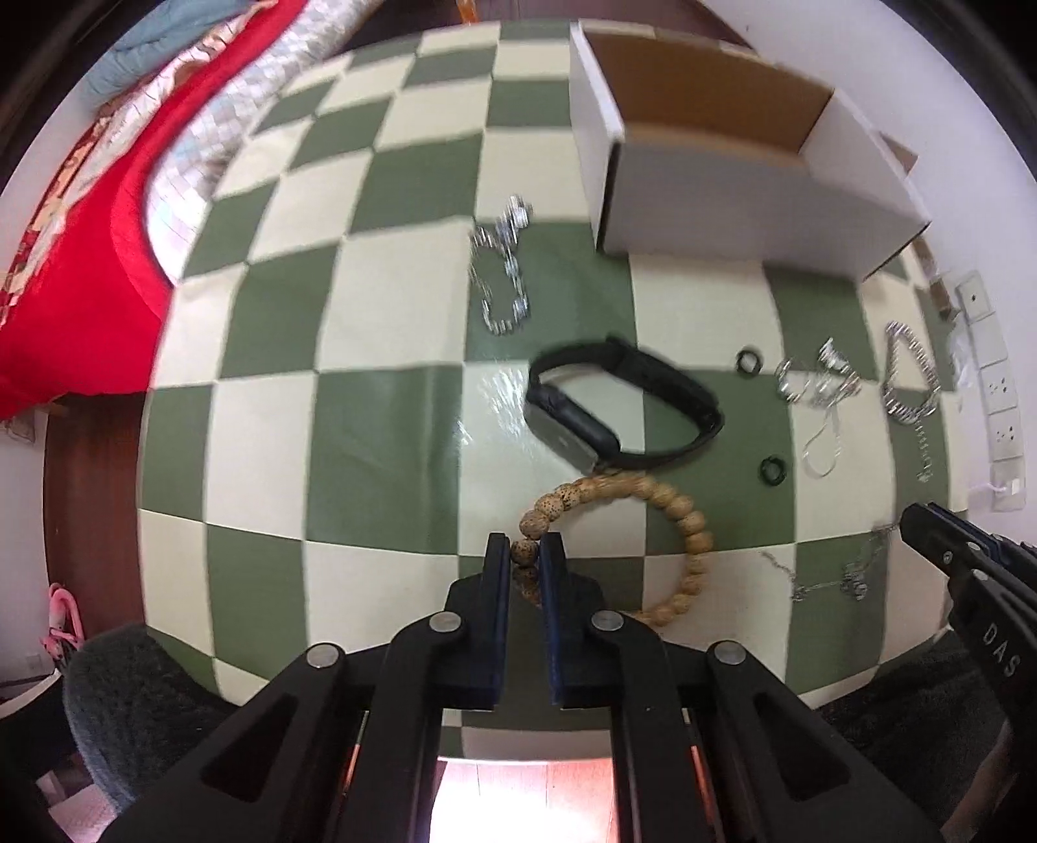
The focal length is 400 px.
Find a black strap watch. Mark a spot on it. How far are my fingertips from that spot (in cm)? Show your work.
Where the fingertips would meet: at (520, 543), depth ≈ 13.1 cm
Black strap watch: at (559, 423), depth ≈ 13.5 cm
Forward = object depth - fingertip depth = 13.5 - 13.1 = 0.4 cm
Right of the fingertips ≈ 1.3 cm
Down from the fingertips ≈ -4.0 cm
Distance = sqrt(forward^2 + right^2 + down^2) = sqrt(0.4^2 + 1.3^2 + (-4.0)^2) = 4.2 cm
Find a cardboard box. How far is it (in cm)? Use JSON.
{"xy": [711, 150], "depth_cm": 10.3}
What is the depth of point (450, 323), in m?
0.17
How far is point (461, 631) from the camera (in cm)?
7.1
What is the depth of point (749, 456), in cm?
15.7
